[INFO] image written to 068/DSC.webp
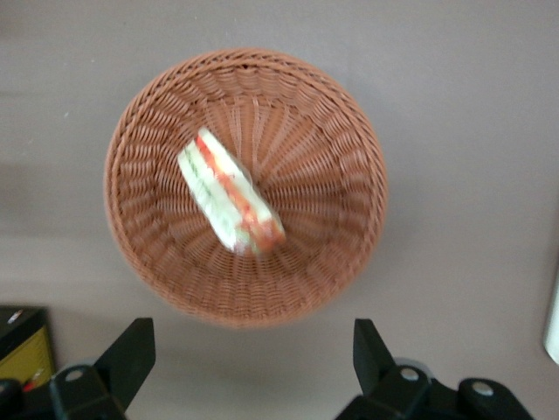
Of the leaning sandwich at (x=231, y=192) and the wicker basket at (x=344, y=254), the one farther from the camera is the wicker basket.
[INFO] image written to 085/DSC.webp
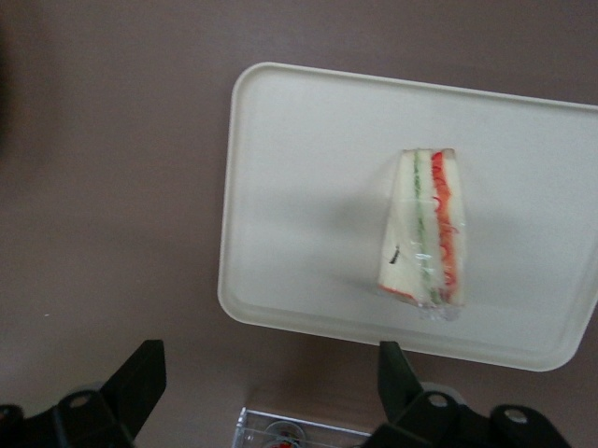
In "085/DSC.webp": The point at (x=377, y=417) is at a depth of 16.9 inches.
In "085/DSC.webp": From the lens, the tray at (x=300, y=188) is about 14.1 inches away.
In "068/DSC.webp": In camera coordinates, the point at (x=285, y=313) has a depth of 15.1 inches.
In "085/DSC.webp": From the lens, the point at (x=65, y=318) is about 17.0 inches away.
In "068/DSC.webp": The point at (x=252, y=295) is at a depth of 16.0 inches.
